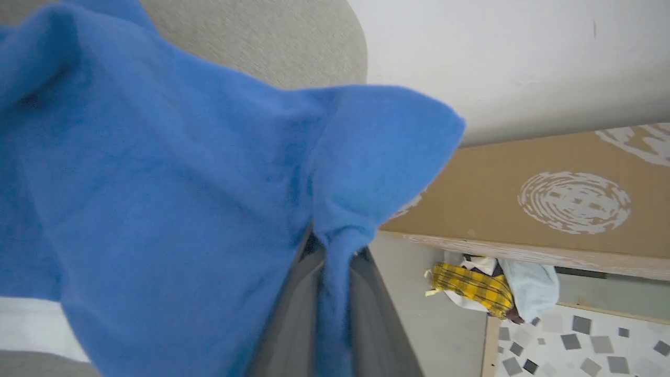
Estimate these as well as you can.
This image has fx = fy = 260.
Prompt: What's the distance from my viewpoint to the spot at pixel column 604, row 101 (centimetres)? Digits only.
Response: 48.8

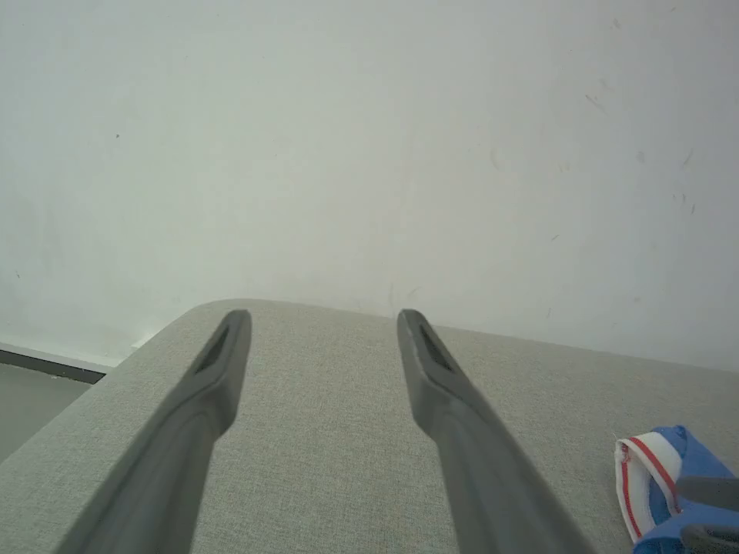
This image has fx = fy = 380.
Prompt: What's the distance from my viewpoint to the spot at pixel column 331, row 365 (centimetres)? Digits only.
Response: 40.0

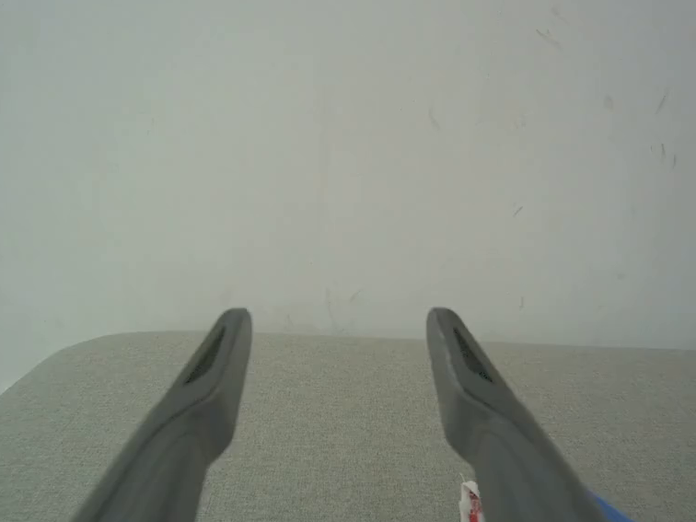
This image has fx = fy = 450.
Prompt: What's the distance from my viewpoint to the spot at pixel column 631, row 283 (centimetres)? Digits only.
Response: 59.8

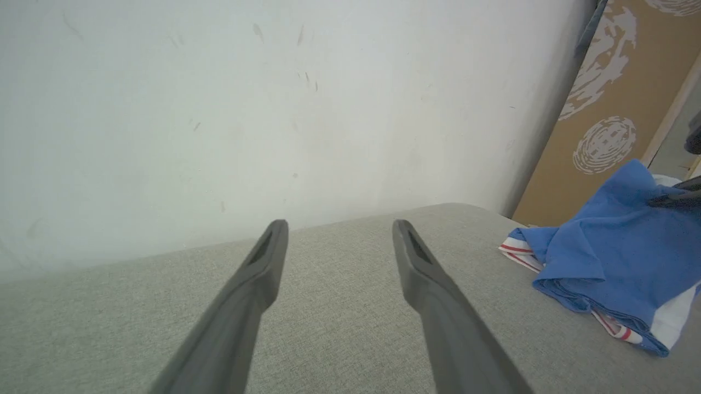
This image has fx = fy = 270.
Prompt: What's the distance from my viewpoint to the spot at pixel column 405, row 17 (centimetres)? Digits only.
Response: 45.6

